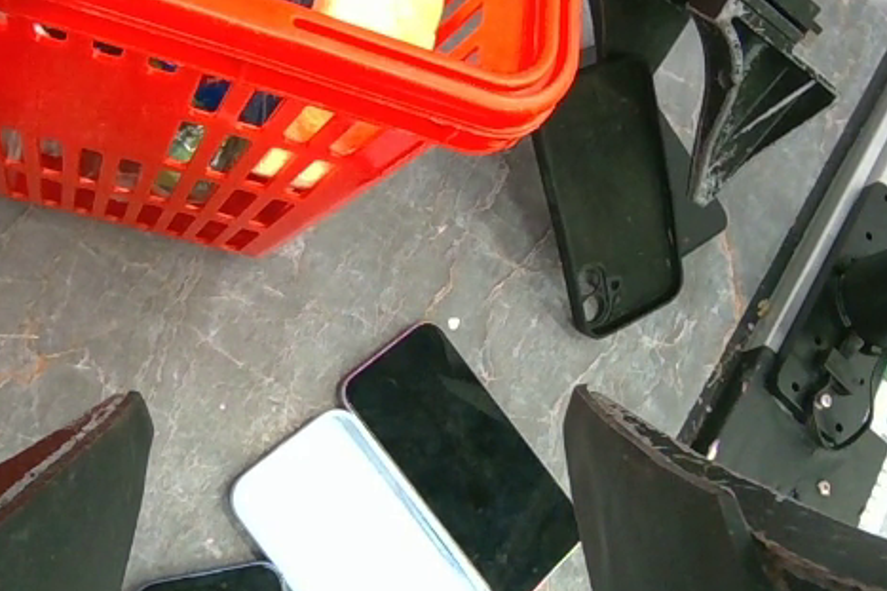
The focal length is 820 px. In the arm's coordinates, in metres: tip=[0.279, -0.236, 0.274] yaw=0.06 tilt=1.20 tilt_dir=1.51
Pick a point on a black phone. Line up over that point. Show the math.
Black phone: at (430, 413)
Going straight down, the gripper lands at: (202, 506)
Offset right in the picture ≈ 0.115 m
Offset up in the picture ≈ 0.049 m
Picture right, in the arm's axes = (cos(yaw), sin(yaw)) = (cos(0.06), sin(0.06)) = (0.998, 0.060)
Picture up, in the arm's axes = (-sin(yaw), cos(yaw)) = (-0.060, 0.998)
Move = offset right × picture right + offset up × picture up = 0.115 × (0.998, 0.060) + 0.049 × (-0.060, 0.998) = (0.112, 0.056) m
Target = tip + move = (0.279, -0.236) + (0.112, 0.056) = (0.391, -0.180) m
Distance to move = √(0.112² + 0.056²) = 0.125 m
Lined up to begin with (within 0.02 m)? 0.125 ≥ 0.02, so no
